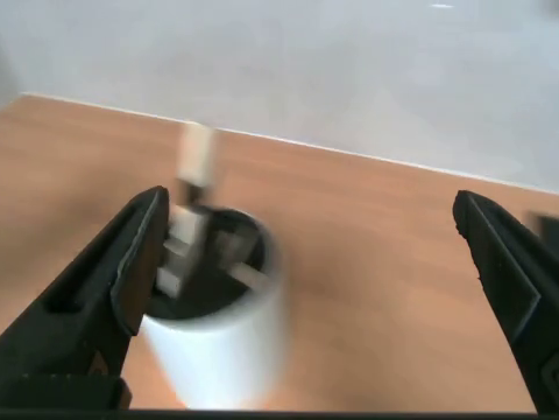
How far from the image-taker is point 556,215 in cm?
60.4

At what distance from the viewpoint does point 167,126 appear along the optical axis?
0.88m

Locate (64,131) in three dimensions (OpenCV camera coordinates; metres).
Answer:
(-0.530, -0.194, 0.936)

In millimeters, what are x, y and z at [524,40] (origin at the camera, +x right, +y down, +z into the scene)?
(333, -230, 500)

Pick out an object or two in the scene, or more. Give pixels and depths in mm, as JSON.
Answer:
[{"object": "holder", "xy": [216, 315], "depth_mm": 361}]

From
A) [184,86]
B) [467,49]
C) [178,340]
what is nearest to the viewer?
[178,340]

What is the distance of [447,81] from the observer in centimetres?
57.4

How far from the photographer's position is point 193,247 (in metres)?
0.38

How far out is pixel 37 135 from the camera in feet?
3.06

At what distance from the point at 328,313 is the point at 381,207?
0.762 feet

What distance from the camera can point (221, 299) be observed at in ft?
1.22

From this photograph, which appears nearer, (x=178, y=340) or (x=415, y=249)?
(x=178, y=340)

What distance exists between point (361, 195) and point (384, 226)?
83 mm

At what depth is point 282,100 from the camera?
2.333ft

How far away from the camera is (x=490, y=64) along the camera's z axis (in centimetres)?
53.6

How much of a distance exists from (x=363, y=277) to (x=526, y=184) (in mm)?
352

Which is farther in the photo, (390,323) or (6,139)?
(6,139)

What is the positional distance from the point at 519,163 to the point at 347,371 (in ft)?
1.49
